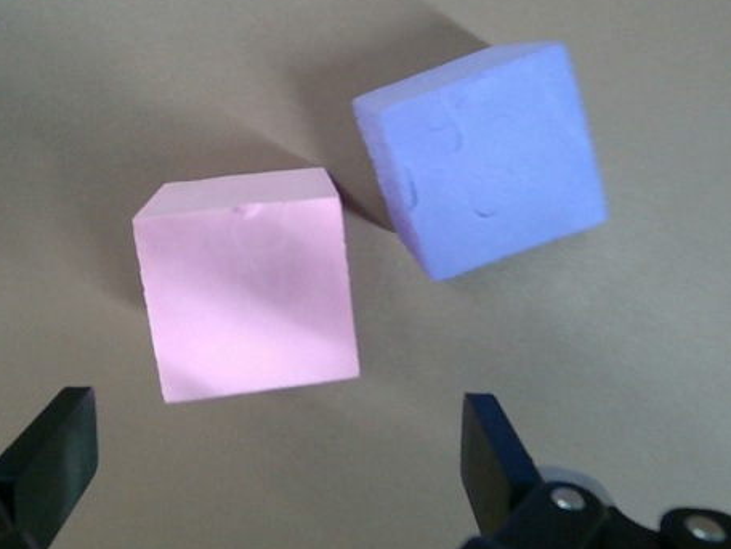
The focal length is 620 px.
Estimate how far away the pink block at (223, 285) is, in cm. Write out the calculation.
Physical span: about 6.0 cm
Opposite edges: (145, 296), (347, 270)
Span in pixels = sqrt((347 - 145)^2 + (296 - 270)^2) = 204 px
Distance from the camera = focal length * physical span / span in pixels = 620 * 6.0 / 204 = 18.2 cm
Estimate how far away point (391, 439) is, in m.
0.268
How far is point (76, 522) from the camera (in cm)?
26.1
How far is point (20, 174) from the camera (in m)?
0.234
